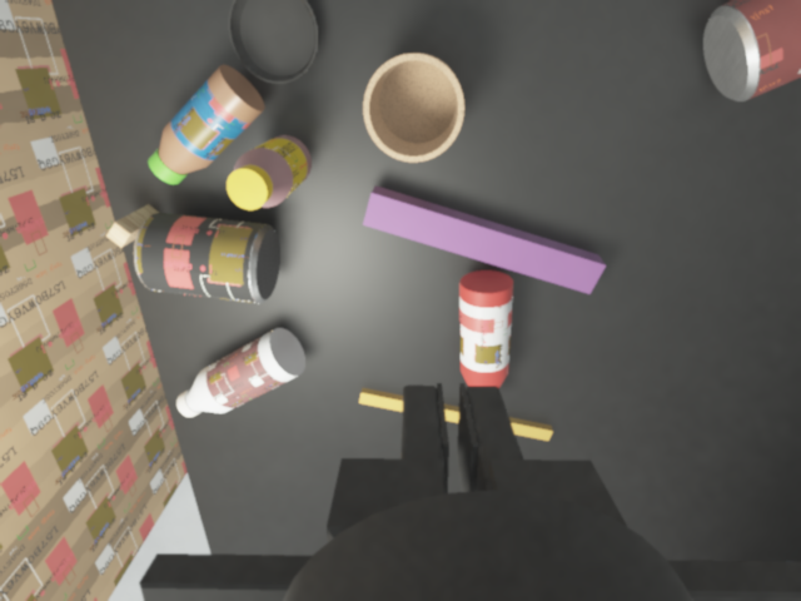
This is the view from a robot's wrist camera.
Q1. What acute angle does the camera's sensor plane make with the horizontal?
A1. 29 degrees

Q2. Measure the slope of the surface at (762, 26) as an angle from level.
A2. 27 degrees

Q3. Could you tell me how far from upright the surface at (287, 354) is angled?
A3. 0 degrees

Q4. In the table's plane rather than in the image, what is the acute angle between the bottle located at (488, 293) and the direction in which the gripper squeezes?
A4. 87 degrees

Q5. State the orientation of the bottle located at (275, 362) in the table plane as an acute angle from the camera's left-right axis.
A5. 33 degrees

